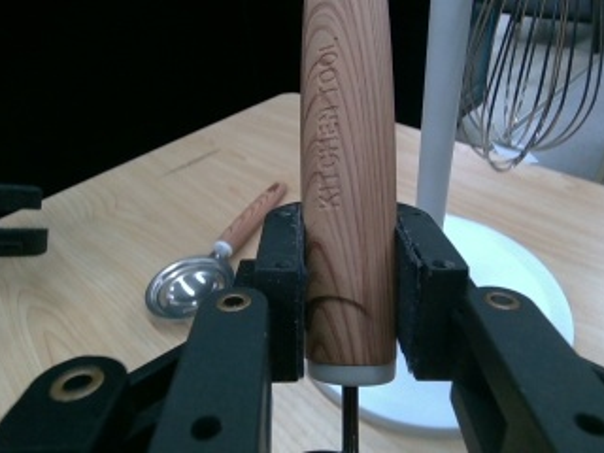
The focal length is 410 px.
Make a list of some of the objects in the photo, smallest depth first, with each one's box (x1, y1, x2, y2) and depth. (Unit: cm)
- white round base stand: [313, 215, 574, 436], 25.0 cm
- metal ladle with wooden handle: [145, 183, 287, 319], 33.8 cm

